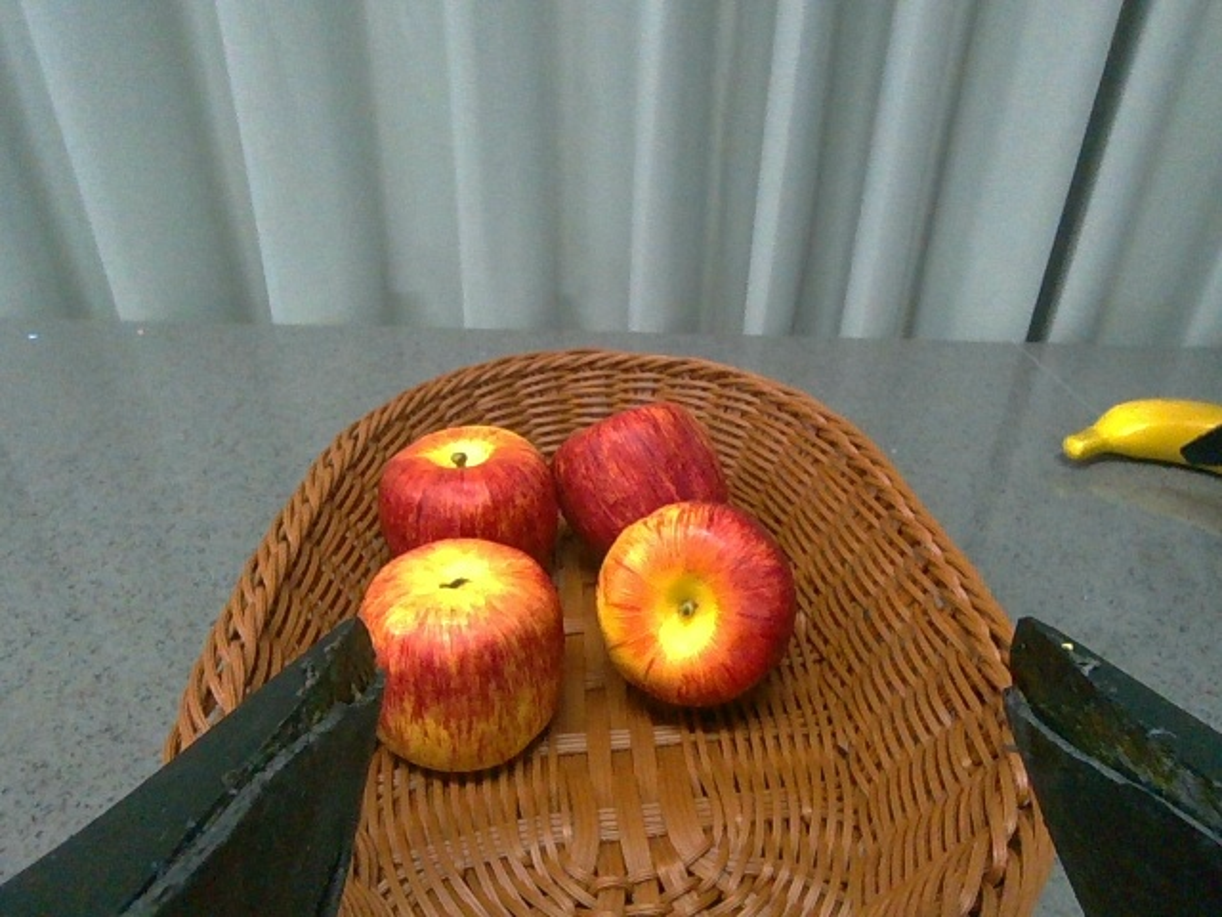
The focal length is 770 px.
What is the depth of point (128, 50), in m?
0.554
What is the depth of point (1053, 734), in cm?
8.9
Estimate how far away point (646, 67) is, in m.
0.554
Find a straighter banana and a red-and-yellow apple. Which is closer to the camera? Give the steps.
Straighter banana: pixel (1156, 428), depth ≈ 44.8 cm
Red-and-yellow apple: pixel (464, 482), depth ≈ 28.7 cm
Depths: 28.7 < 44.8
Closer to the camera: red-and-yellow apple
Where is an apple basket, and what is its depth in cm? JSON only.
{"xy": [860, 788], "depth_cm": 24.3}
